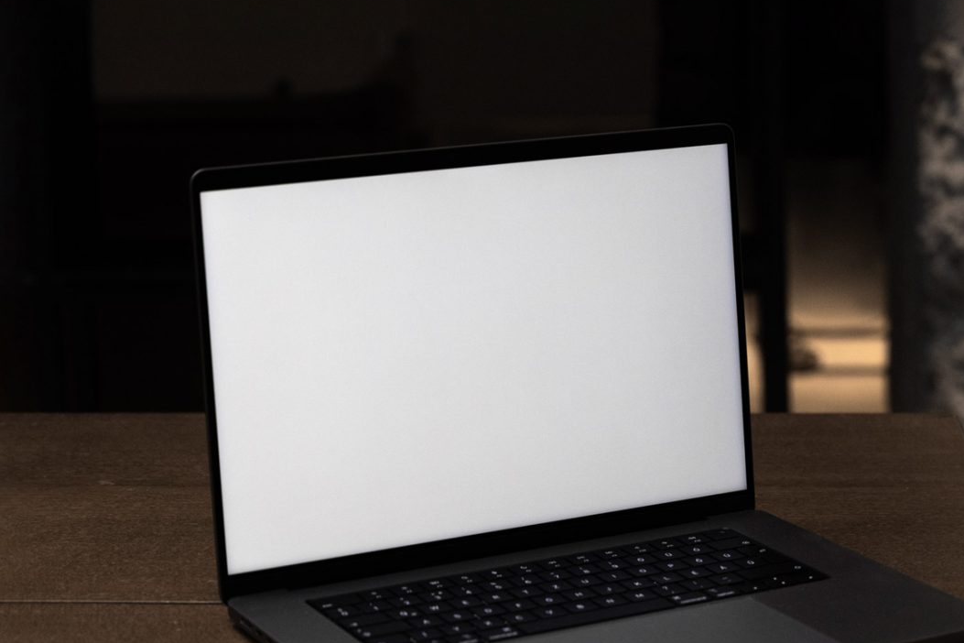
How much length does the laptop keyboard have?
Approx. 0.28 meters.
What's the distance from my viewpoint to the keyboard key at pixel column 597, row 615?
Approx. 1.29 meters.
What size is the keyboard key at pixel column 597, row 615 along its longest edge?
Approx. 0.09 meters.
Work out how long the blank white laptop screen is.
Approx. 0.31 meters.
